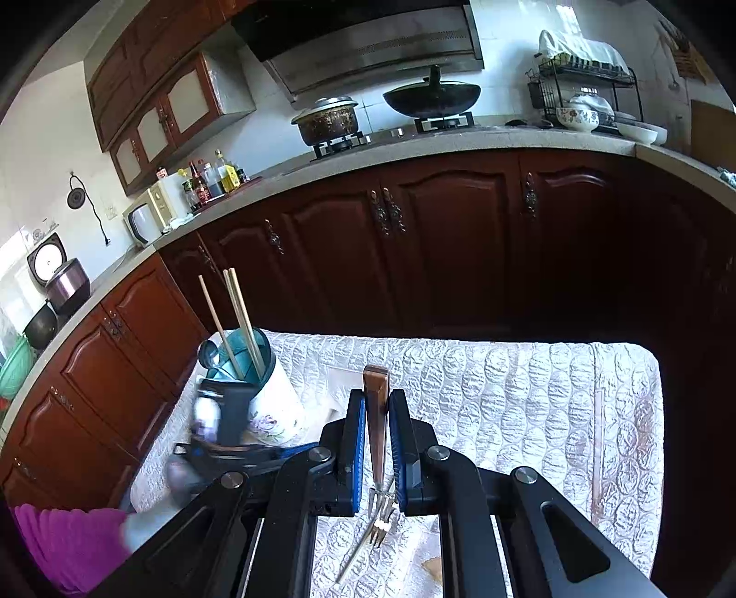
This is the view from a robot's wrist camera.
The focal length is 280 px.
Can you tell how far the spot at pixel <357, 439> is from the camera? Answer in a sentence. I'd estimate 3.5 inches.
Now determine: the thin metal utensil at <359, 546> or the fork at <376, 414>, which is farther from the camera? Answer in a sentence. The thin metal utensil is deeper.
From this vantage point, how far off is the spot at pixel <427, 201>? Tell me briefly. Around 29.3 inches.
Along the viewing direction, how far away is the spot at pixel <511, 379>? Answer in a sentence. It's about 12.5 inches away.
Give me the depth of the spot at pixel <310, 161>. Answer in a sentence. It's 38.0 inches away.
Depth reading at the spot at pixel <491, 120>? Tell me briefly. Roughly 33.2 inches.
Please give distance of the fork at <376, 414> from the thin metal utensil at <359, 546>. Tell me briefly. approx 9.6 inches
